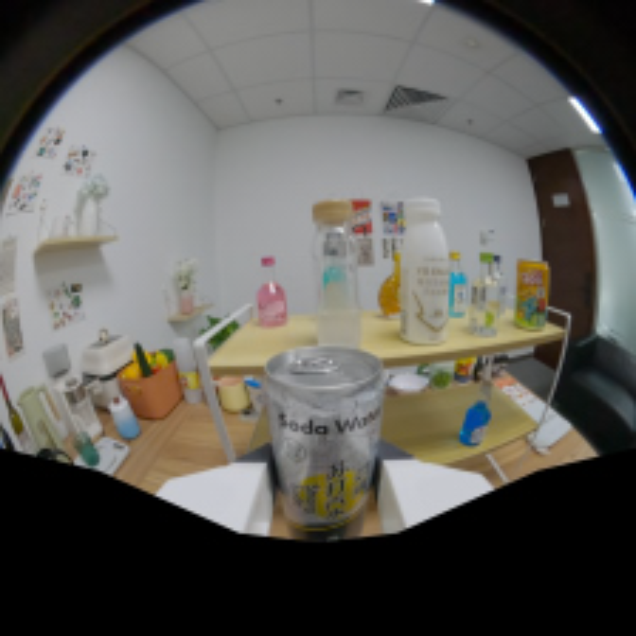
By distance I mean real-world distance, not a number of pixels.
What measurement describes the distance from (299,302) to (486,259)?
190.0 centimetres

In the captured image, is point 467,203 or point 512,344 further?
point 467,203

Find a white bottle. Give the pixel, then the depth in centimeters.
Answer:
(424, 271), 21.6 centimeters

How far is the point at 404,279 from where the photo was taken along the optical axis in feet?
0.77

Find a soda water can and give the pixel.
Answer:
(325,438)

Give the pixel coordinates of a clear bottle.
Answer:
[333,276]

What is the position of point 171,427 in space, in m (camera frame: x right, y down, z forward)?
(-0.425, 0.312, 0.578)

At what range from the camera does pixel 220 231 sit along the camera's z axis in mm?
1942

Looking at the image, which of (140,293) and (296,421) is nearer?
(296,421)

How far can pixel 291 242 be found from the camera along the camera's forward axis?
1972 mm

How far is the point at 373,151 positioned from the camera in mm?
1765

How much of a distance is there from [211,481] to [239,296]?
2.13 metres

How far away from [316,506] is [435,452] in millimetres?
274

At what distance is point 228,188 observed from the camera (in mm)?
1847

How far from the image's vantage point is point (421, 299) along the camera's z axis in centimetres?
22.2

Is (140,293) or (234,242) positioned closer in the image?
(140,293)

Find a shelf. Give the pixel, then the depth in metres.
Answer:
(285,342), 0.277 metres

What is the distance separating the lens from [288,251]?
1.99m

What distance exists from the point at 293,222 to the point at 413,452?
1.94 meters

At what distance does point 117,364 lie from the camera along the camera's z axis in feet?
1.95

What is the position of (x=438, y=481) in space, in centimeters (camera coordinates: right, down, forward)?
(4.3, 5.8, 6.6)
